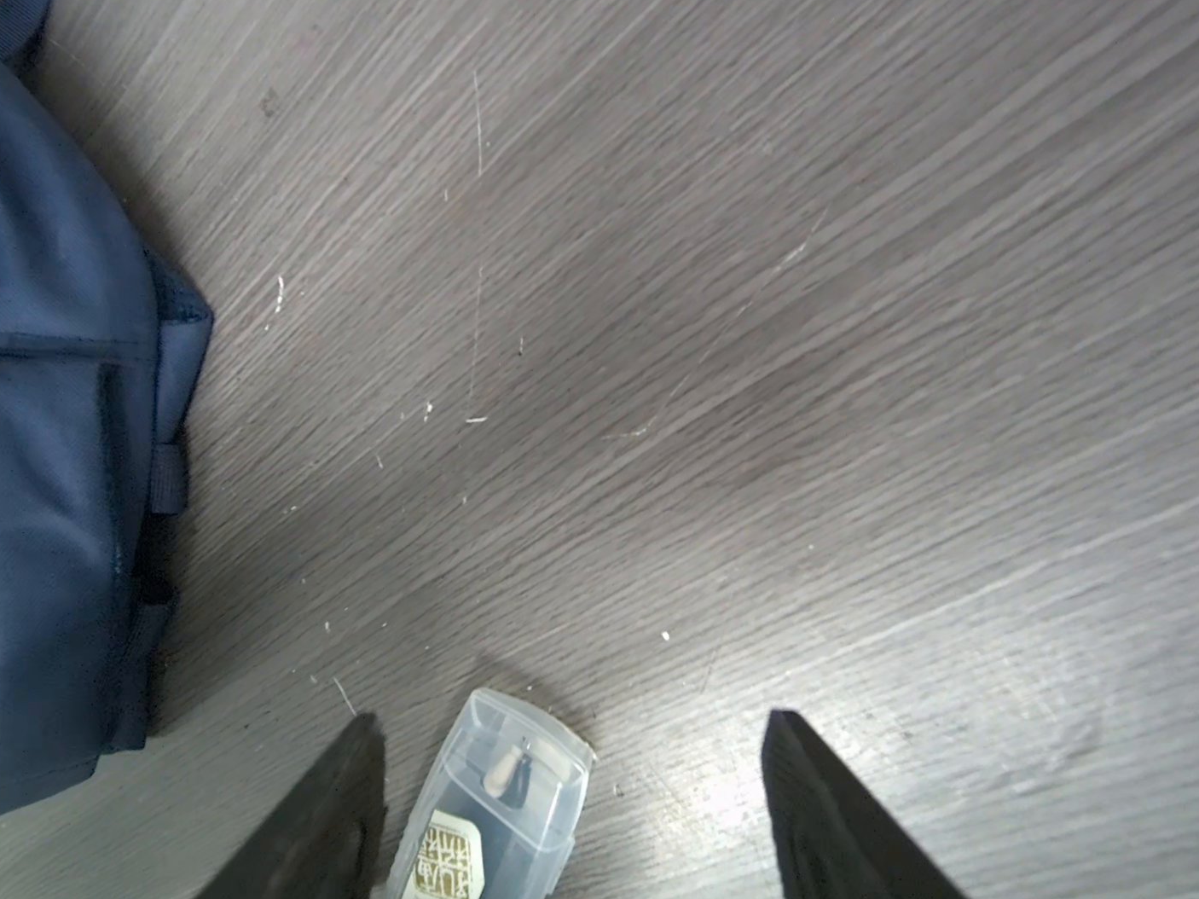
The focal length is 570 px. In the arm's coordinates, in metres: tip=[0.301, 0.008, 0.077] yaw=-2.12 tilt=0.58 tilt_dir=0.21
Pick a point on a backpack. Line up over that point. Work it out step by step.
Backpack: pixel (3, 339)
Spot straight below the gripper: (699, 599)
Error right in the image: about -0.202 m
Error up in the image: about 0.066 m
Image right, in the arm's axes = (cos(yaw), sin(yaw)) = (cos(-2.12), sin(-2.12)) = (-0.522, -0.853)
Image up, in the arm's axes = (-sin(yaw), cos(yaw)) = (0.853, -0.522)
Move = error right * image right + error up * image up = -0.202 * (-0.522, -0.853) + 0.066 * (0.853, -0.522) = (0.162, 0.138) m
Target = tip + move = (0.301, 0.008) + (0.162, 0.138) = (0.463, 0.146) m
Distance to move = sqrt(0.162^2 + 0.138^2) = 0.213 m
Lined up already (within 0.02 m)? 0.213 >= 0.02, so no
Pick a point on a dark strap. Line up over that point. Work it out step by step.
Dark strap: pixel (14, 22)
Spot straight below the gripper: (699, 599)
Error right in the image: about -0.294 m
Error up in the image: about 0.197 m
Image right, in the arm's axes = (cos(yaw), sin(yaw)) = (cos(-2.12), sin(-2.12)) = (-0.522, -0.853)
Image up, in the arm's axes = (-sin(yaw), cos(yaw)) = (0.853, -0.522)
Move = error right * image right + error up * image up = -0.294 * (-0.522, -0.853) + 0.197 * (0.853, -0.522) = (0.322, 0.148) m
Target = tip + move = (0.301, 0.008) + (0.322, 0.148) = (0.623, 0.156) m
Distance to move = sqrt(0.322^2 + 0.148^2) = 0.354 m
Lined up already (within 0.02 m)? 0.354 >= 0.02, so no
